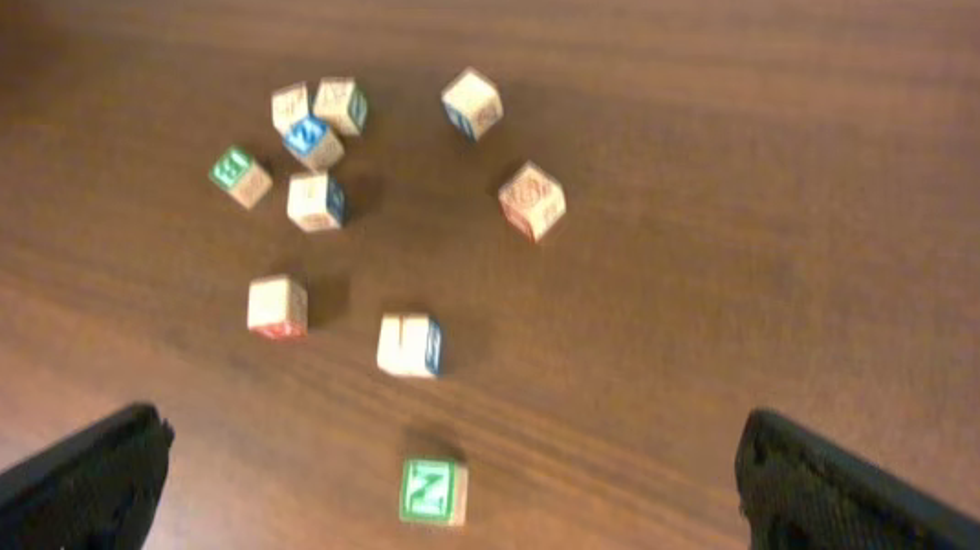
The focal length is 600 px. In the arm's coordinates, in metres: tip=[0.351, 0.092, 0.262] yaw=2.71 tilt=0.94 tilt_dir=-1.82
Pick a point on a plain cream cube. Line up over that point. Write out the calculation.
Plain cream cube: pixel (533, 202)
Where the gripper would land: (572, 507)
Offset right in the image ≈ -0.006 m
Offset up in the image ≈ 0.175 m
Image right, in the arm's axes = (cos(yaw), sin(yaw)) = (cos(2.71), sin(2.71)) = (-0.908, 0.418)
Image up, in the arm's axes = (-sin(yaw), cos(yaw)) = (-0.418, -0.908)
Move = offset right × image right + offset up × image up = -0.006 × (-0.908, 0.418) + 0.175 × (-0.418, -0.908) = (-0.068, -0.161) m
Target = tip + move = (0.351, 0.092) + (-0.068, -0.161) = (0.283, -0.069) m
Length of the move = √((-0.068)² + (-0.161)²) = 0.175 m
Already lined up (within 0.02 m)? 0.175 ≥ 0.02, so no
